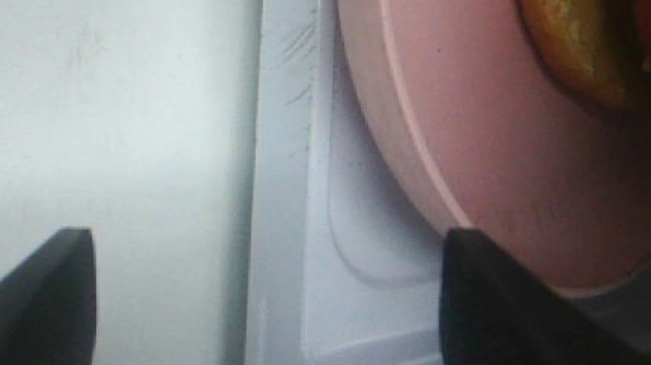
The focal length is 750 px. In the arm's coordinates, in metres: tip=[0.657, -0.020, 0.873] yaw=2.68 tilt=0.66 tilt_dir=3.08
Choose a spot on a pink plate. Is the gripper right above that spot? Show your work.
Pink plate: at (578, 188)
Going straight down, the gripper lands at: (14, 146)
Offset right in the picture ~ 0.190 m
Offset up in the picture ~ -0.027 m
Picture right, in the arm's axes = (cos(yaw), sin(yaw)) = (cos(2.68), sin(2.68)) = (-0.895, 0.445)
Picture up, in the arm's axes = (-sin(yaw), cos(yaw)) = (-0.445, -0.895)
Move = offset right * picture right + offset up * picture up = 0.190 * (-0.895, 0.445) + (-0.027) * (-0.445, -0.895) = (-0.158, 0.109) m
Target = tip + move = (0.657, -0.020) + (-0.158, 0.109) = (0.499, 0.089) m
Length of the move = sqrt((-0.158)**2 + 0.109**2) = 0.192 m
Lined up (within 0.02 m)? 0.192 >= 0.02, so no
